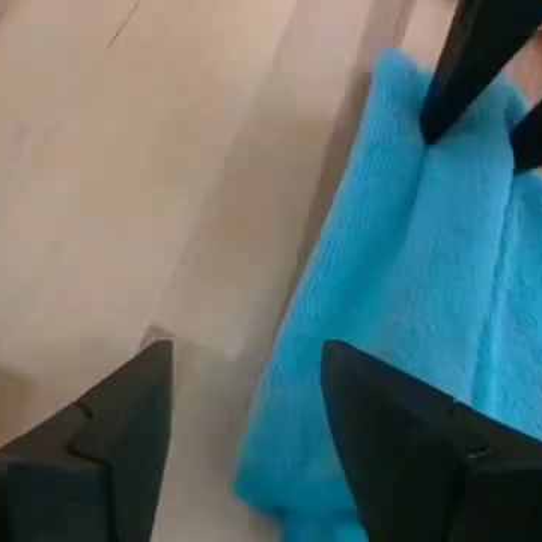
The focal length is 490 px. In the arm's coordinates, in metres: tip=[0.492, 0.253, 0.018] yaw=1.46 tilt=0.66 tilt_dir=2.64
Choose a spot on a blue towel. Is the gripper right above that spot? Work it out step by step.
Blue towel: pixel (468, 279)
Going straight down, the gripper lands at: (206, 364)
Error right in the picture: about 0.075 m
Error up in the picture: about 0.025 m
Picture right, in the arm's axes = (cos(yaw), sin(yaw)) = (cos(1.46), sin(1.46)) = (0.111, 0.994)
Picture up, in the arm's axes = (-sin(yaw), cos(yaw)) = (-0.994, 0.111)
Move = error right * picture right + error up * picture up = 0.075 * (0.111, 0.994) + 0.025 * (-0.994, 0.111) = (-0.017, 0.077) m
Goal = tip + move = (0.492, 0.253) + (-0.017, 0.077) = (0.475, 0.330) m
Distance to move = sqrt((-0.017)^2 + 0.077^2) = 0.079 m
Lined up (within 0.02 m)? 0.079 >= 0.02, so no
